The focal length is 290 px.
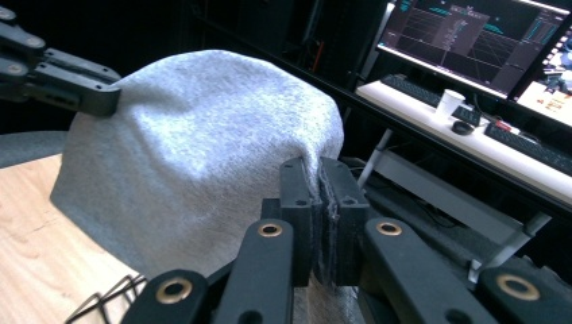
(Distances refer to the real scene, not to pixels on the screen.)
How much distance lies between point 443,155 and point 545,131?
36.95 inches

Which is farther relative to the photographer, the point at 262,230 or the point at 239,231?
the point at 239,231

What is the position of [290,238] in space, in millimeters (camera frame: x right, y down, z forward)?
(1, 17, 66)

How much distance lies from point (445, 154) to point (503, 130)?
0.484 meters

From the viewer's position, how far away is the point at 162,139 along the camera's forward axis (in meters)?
0.176

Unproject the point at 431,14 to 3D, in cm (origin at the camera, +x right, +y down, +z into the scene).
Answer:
(62.0, -62.9, 124.1)

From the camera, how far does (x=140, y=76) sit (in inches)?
7.10

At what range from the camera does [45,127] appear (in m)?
1.279

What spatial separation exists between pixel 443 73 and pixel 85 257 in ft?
4.657

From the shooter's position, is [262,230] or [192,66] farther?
[192,66]

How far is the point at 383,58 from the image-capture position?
1747mm

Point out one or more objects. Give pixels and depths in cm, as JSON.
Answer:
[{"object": "cloth", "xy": [196, 147], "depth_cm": 17.2}, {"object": "monitors", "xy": [472, 41], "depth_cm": 120.0}, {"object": "rack", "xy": [107, 297], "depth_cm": 37.8}]

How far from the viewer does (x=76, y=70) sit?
0.554ft

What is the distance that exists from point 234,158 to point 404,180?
1.551 meters

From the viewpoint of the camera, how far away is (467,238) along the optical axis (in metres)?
1.767

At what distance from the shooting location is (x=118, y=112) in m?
0.185

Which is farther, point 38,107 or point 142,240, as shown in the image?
point 38,107

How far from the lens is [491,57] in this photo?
1189 mm
